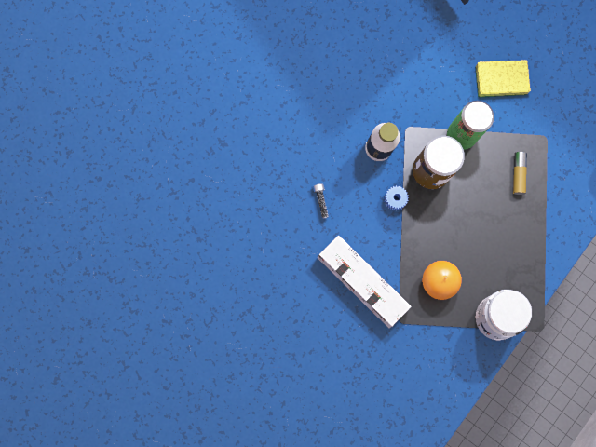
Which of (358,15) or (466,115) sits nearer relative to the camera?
(466,115)

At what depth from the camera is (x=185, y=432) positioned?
228.0 centimetres

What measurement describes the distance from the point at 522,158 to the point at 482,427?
38.72 inches

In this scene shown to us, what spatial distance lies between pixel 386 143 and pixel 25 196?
598 mm

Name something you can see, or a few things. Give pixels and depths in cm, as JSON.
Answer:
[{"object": "can", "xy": [438, 162], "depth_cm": 226.2}, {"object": "gear", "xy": [392, 201], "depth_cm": 234.7}]

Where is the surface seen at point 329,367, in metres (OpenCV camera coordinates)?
(0.051, 0.236, 2.317)

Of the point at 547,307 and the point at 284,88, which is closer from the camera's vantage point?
the point at 284,88

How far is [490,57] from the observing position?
2.429 m

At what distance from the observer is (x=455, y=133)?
2.334 m

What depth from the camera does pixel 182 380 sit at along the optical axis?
90.30 inches

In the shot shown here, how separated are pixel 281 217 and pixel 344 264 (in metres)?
0.135

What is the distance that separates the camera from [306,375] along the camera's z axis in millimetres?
2311

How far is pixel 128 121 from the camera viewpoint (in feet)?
7.739

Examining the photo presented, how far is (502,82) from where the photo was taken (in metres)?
2.398

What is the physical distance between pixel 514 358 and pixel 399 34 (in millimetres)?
1060

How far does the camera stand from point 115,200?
2.334 metres

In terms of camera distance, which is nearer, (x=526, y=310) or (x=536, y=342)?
(x=526, y=310)

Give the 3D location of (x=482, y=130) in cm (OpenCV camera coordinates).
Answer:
(29.7, -14.9, 226.8)
